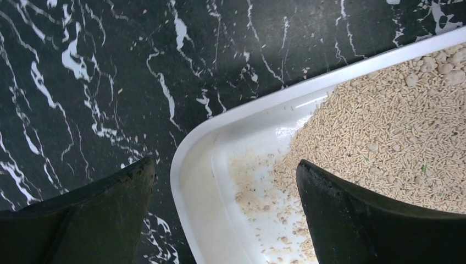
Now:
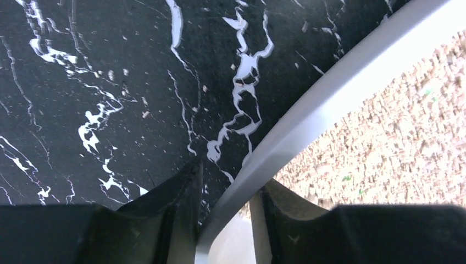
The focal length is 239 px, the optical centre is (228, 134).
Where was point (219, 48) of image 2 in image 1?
[196, 115]
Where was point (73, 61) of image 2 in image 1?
[115, 133]
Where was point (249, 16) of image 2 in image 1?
[209, 96]
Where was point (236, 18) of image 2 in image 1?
[203, 98]
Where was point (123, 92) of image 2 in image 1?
[144, 149]
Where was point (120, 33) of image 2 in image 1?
[141, 114]
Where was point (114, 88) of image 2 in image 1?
[138, 147]
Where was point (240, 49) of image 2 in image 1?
[208, 114]
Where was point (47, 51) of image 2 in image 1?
[100, 130]
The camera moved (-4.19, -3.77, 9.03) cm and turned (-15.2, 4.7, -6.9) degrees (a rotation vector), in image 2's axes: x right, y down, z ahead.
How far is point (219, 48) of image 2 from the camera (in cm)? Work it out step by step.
Same point in image 1: (196, 115)
Lens distortion: small
With the camera's turn undone = (196, 115) rotated by (15.2, -4.7, 6.9) degrees = (180, 42)
Disparity in x = 180 − 219 = -39 px
Pixels from centre = 180 − 228 = -48 px
Depth = (focal length × move right − pixels from centre × move ahead) ÷ disparity = (239 × (-4.19) − (-48) × 9.03) ÷ (-39) = (-1001.41 − (-433.44)) ÷ (-39) = -567.97 ÷ (-39) = 14.6 cm
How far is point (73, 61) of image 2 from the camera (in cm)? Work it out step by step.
Same point in image 1: (115, 133)
Lens distortion: small
With the camera's turn undone = (115, 133) rotated by (15.2, -4.7, 6.9) degrees = (89, 50)
Disparity in x = 89 − 73 = 16 px
Pixels from centre = 89 − 228 = -139 px
Depth = (focal length × move right − pixels from centre × move ahead) ÷ disparity = (239 × (-4.19) − (-139) × 9.03) ÷ 16 = (-1001.41 − (-1255.17)) ÷ 16 = 253.76 ÷ 16 = 15.9 cm
